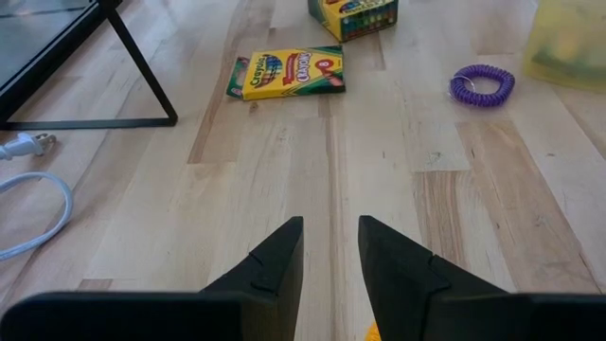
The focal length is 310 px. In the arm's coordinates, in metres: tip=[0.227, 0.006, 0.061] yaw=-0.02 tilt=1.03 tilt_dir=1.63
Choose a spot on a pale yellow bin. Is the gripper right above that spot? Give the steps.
Pale yellow bin: pixel (564, 56)
Where the gripper would land: (342, 296)
Error right in the picture ≈ 0.184 m
Error up in the picture ≈ 0.164 m
Picture right, in the arm's axes = (cos(yaw), sin(yaw)) = (cos(-0.02), sin(-0.02)) = (1.000, -0.020)
Picture up, in the arm's axes = (-sin(yaw), cos(yaw)) = (0.020, 1.000)
Move = error right × picture right + error up × picture up = 0.184 × (1.000, -0.020) + 0.164 × (0.020, 1.000) = (0.187, 0.160) m
Target = tip + move = (0.227, 0.006) + (0.187, 0.160) = (0.414, 0.166) m
Length of the move = √(0.187² + 0.160²) = 0.246 m
Lined up (within 0.02 m)? 0.246 ≥ 0.02, so no
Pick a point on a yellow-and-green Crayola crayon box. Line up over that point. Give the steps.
Yellow-and-green Crayola crayon box: pixel (295, 71)
Where the gripper would land: (342, 296)
Error right in the picture ≈ -0.030 m
Error up in the picture ≈ 0.211 m
Picture right, in the arm's axes = (cos(yaw), sin(yaw)) = (cos(-0.02), sin(-0.02)) = (1.000, -0.020)
Picture up, in the arm's axes = (-sin(yaw), cos(yaw)) = (0.020, 1.000)
Move = error right × picture right + error up × picture up = -0.030 × (1.000, -0.020) + 0.211 × (0.020, 1.000) = (-0.026, 0.212) m
Target = tip + move = (0.227, 0.006) + (-0.026, 0.212) = (0.201, 0.218) m
Length of the move = √((-0.026)² + 0.212²) = 0.214 m
Lined up before moving (within 0.02 m)? 0.214 ≥ 0.02, so no
